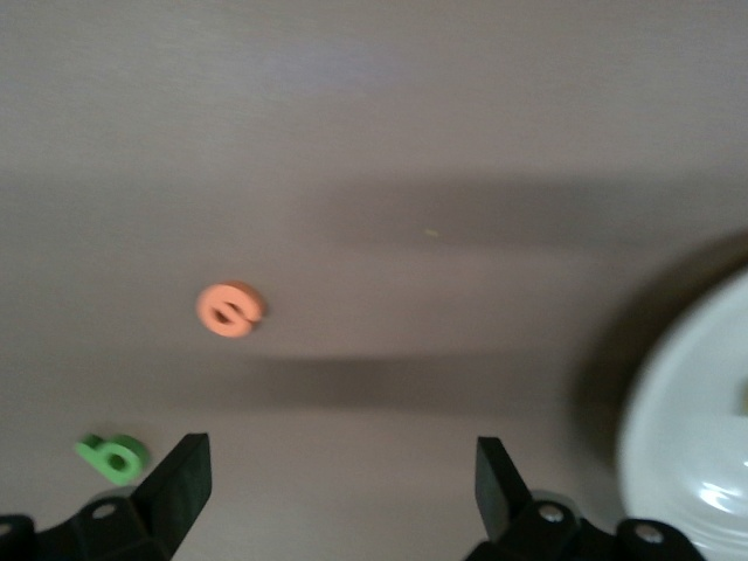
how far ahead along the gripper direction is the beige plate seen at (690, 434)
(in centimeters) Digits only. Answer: 6
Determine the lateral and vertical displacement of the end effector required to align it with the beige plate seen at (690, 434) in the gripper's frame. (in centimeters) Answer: 17 right, then 2 down
